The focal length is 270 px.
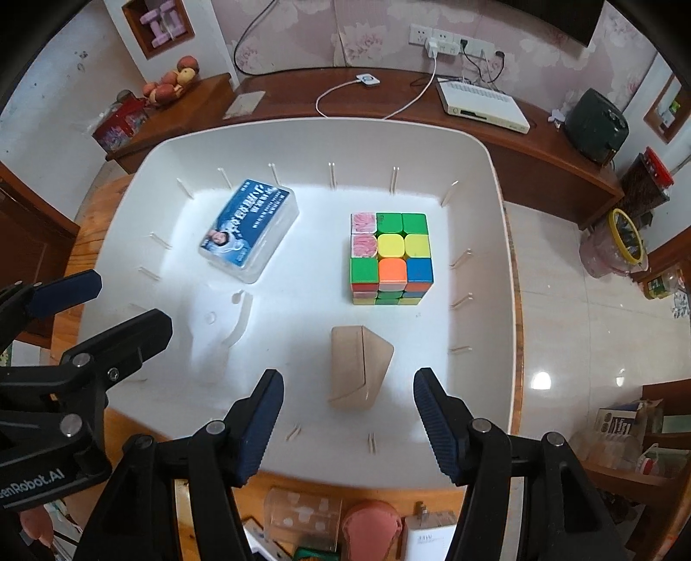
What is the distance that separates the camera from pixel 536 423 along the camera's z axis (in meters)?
0.734

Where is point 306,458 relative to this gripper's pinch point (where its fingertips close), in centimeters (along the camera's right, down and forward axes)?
(-2.5, 5.0, 0.2)

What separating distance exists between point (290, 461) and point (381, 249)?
13.8 centimetres

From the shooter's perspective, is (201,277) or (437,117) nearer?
(201,277)

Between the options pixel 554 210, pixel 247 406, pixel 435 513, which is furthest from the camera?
pixel 554 210

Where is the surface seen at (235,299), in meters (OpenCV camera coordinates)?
(-0.091, -0.005, 0.199)

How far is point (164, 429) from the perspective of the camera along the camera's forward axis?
115mm

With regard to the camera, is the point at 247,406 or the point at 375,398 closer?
the point at 247,406

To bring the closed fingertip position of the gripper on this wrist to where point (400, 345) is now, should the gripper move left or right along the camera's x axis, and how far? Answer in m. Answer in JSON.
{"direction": "right", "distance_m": 0.039}

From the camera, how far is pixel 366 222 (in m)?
0.174

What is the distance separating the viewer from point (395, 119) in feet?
2.168

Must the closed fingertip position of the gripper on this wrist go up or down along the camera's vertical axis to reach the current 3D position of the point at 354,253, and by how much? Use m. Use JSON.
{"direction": "up", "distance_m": 0.070}

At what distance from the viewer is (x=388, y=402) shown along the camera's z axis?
19.2 cm

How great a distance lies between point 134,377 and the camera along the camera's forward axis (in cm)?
18.9

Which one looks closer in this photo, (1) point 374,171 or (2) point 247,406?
(2) point 247,406

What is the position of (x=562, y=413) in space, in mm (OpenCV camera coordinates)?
(837, 425, 730)

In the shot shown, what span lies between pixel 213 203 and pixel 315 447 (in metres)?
0.255

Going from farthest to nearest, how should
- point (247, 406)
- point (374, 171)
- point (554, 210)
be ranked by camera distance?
1. point (554, 210)
2. point (374, 171)
3. point (247, 406)

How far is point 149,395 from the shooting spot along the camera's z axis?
17.3 centimetres

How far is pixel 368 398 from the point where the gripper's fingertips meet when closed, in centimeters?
5.2

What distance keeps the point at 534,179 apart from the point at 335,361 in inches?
42.45

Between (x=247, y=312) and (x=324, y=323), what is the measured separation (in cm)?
6.5

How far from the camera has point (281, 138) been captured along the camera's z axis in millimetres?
187

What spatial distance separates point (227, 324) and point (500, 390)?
194 millimetres

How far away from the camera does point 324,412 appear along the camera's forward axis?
192mm

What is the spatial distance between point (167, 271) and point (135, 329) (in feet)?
0.642

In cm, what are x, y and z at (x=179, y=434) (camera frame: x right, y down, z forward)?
(-9.6, 7.3, 11.5)
